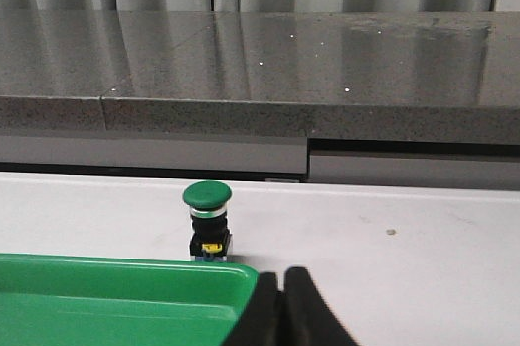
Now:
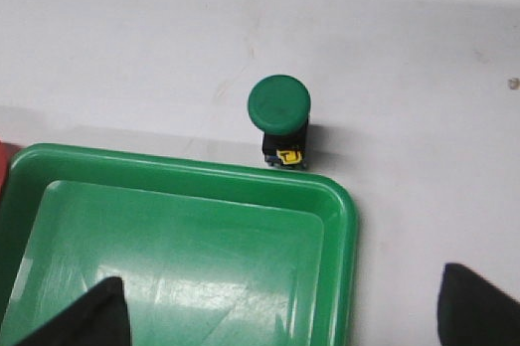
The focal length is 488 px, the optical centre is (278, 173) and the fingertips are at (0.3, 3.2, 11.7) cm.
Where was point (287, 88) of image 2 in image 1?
[215, 186]
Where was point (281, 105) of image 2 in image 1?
[208, 191]
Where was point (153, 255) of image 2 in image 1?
[64, 341]
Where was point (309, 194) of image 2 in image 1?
[224, 282]
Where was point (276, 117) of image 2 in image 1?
[203, 196]
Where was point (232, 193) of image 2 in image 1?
[154, 289]
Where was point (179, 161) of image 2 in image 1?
[106, 259]
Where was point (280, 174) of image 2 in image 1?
[200, 264]
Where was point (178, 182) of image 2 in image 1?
[106, 280]
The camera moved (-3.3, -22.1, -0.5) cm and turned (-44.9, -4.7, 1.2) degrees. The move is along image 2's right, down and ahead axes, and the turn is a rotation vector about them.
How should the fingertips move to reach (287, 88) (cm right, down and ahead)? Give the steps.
Same point in image 1: (215, 186)
Lens distortion: small
Without the rotation = (215, 186) rotated by (44.9, 4.7, -1.2) degrees = (237, -284)
Disparity in y = -284 - 88 = -372 px
Pixels from centre = -284 - 173 = -457 px
Depth = (focal length · move down - pixels from centre · move ahead) / disparity = (488 · (-22.1) - (-457) · (-0.5)) / (-372) = (-10784.8 - 228.5) / (-372) = -11013.3 / (-372) = 29.6 cm
Right of the camera = (x - centre x) · depth / focal length = (287 - 278) · 29.6 / 488 = 0.5 cm
Down from the camera = (y - centre y) · depth / focal length = (88 - 173) · 29.6 / 488 = -5.2 cm
Offset = (right, down, depth) - fingertips = (0.5, -5.2, 29.6) - (0.3, 3.2, 11.7) = (0.2, -8.4, 17.9) cm
Between the fingers? no
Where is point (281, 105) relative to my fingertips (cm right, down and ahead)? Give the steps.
Same point in image 1: (208, 191)
Lens distortion: small
Without the rotation = (208, 191) rotated by (44.9, 4.7, -1.2) degrees = (229, -275)
Disparity in y = -275 - 105 = -380 px
Pixels from centre = -275 - 173 = -448 px
Depth = (focal length · move down - pixels from centre · move ahead) / disparity = (488 · (-22.1) - (-448) · (-0.5)) / (-380) = (-10784.8 - 224) / (-380) = -11008.8 / (-380) = 29.0 cm
Right of the camera = (x - centre x) · depth / focal length = (281 - 278) · 29.0 / 488 = 0.2 cm
Down from the camera = (y - centre y) · depth / focal length = (105 - 173) · 29.0 / 488 = -4.0 cm
Offset = (right, down, depth) - fingertips = (0.2, -4.0, 29.0) - (0.3, 3.2, 11.7) = (-0.1, -7.2, 17.3) cm
Between the fingers? no
